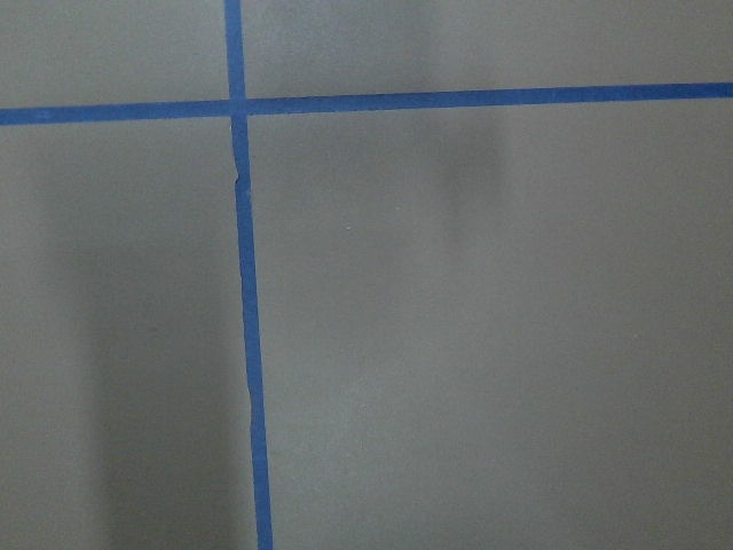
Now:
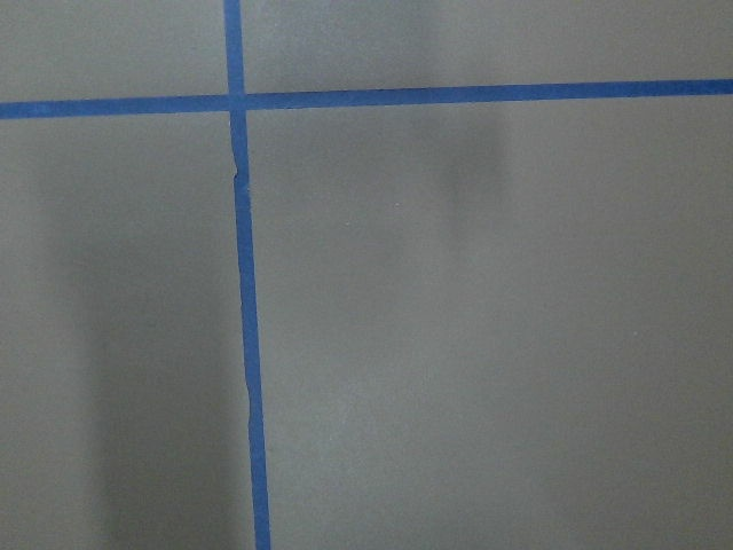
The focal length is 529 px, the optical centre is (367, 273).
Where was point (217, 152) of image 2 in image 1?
[218, 157]
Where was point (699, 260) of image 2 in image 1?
[698, 263]
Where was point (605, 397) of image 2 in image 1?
[605, 399]
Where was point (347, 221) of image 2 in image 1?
[348, 225]
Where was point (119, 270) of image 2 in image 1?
[121, 275]
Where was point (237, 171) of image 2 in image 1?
[238, 176]
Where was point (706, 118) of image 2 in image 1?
[704, 121]
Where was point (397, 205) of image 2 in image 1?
[398, 209]
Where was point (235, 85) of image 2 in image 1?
[236, 90]
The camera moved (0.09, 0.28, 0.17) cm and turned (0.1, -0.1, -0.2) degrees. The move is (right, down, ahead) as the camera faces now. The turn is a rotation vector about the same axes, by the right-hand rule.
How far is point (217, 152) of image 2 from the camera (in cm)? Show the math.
Same point in image 1: (218, 157)
Lens distortion: small
With the camera's turn undone = (218, 157) rotated by (-0.1, 0.1, 0.2) degrees = (219, 158)
Parallax in y = 158 - 152 = 6 px, too small to triangulate
Depth by eye ≈ 33.3 cm
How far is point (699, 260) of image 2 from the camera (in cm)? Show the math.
Same point in image 1: (698, 263)
Lens distortion: small
With the camera's turn undone = (698, 263) rotated by (-0.1, 0.1, 0.2) degrees = (699, 265)
Parallax in y = 265 - 260 = 5 px, too small to triangulate
Depth by eye ≈ 35.5 cm
